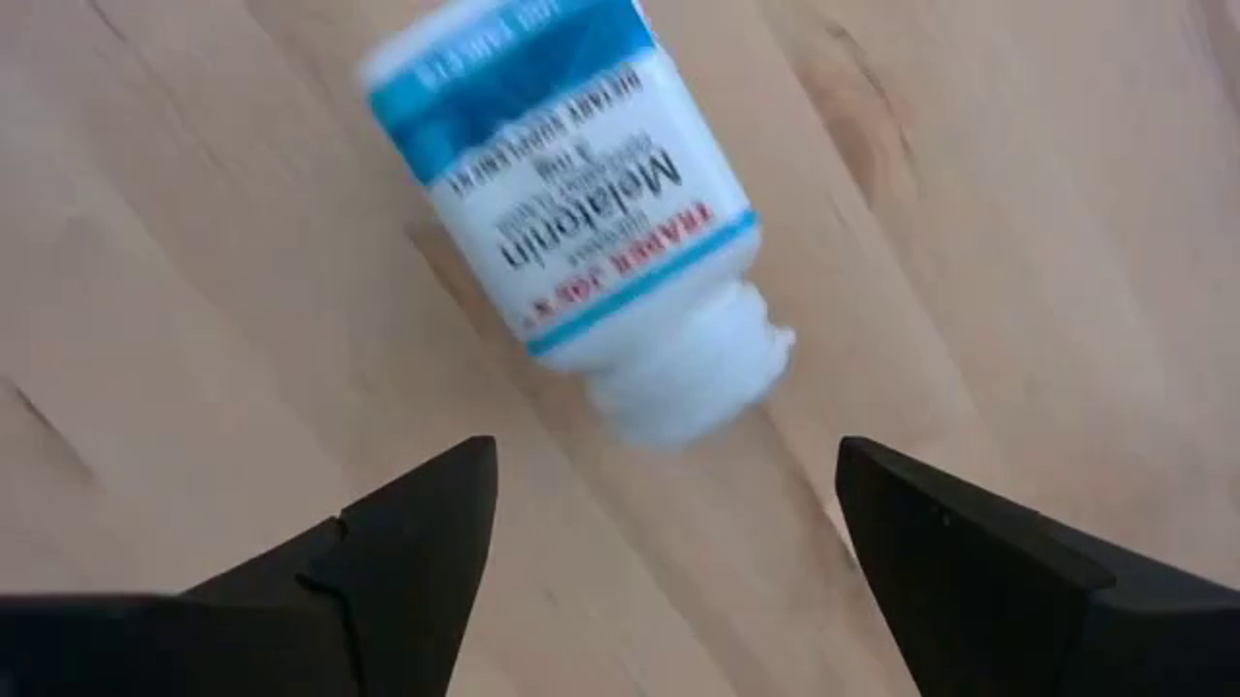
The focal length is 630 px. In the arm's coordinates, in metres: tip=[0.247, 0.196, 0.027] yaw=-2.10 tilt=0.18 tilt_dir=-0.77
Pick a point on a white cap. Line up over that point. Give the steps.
White cap: pixel (682, 388)
Where the gripper would land: (673, 450)
Gap right in the image ≈ 0.001 m
Gap up in the image ≈ 0.012 m
Image right, in the arm's axes = (cos(yaw), sin(yaw)) = (cos(-2.10), sin(-2.10)) = (-0.505, -0.863)
Image up, in the arm's axes = (-sin(yaw), cos(yaw)) = (0.863, -0.505)
Move = gap right · image right + gap up · image up = 0.001 · (-0.505, -0.863) + 0.012 · (0.863, -0.505) = (0.010, -0.007) m
Target = tip + move = (0.247, 0.196) + (0.010, -0.007) = (0.257, 0.189) m
Distance to move = √(0.010² + (-0.007)²) = 0.012 m
Already lined up (within 0.02 m)? 0.012 < 0.02, so yes
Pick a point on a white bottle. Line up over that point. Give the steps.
White bottle: pixel (531, 99)
Where the gripper would land: (673, 450)
Gap right in the image ≈ -0.024 m
Gap up in the image ≈ 0.059 m
Image right, in the arm's axes = (cos(yaw), sin(yaw)) = (cos(-2.10), sin(-2.10)) = (-0.505, -0.863)
Image up, in the arm's axes = (-sin(yaw), cos(yaw)) = (0.863, -0.505)
Move = gap right · image right + gap up · image up = -0.024 · (-0.505, -0.863) + 0.059 · (0.863, -0.505) = (0.063, -0.009) m
Target = tip + move = (0.247, 0.196) + (0.063, -0.009) = (0.310, 0.187) m
Distance to move = √(0.063² + (-0.009)²) = 0.064 m
Already lined up (within 0.02 m)? 0.064 ≥ 0.02, so no
